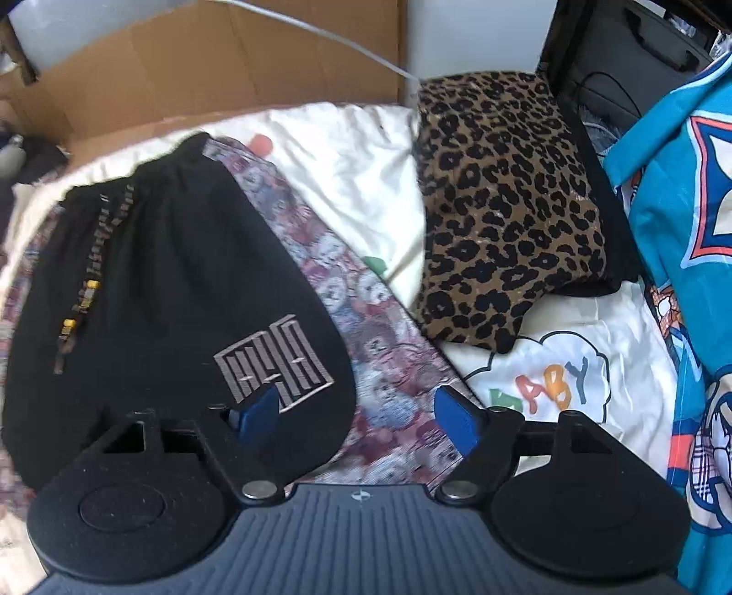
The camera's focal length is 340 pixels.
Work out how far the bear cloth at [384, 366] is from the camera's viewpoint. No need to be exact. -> 28 centimeters
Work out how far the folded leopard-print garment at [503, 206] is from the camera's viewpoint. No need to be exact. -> 29 centimeters
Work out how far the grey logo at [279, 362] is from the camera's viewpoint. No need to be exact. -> 29 centimeters
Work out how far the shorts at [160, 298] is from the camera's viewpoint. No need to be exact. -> 31 centimeters
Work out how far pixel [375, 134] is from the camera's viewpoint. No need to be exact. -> 40 centimeters
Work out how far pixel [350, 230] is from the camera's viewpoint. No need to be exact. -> 35 centimeters
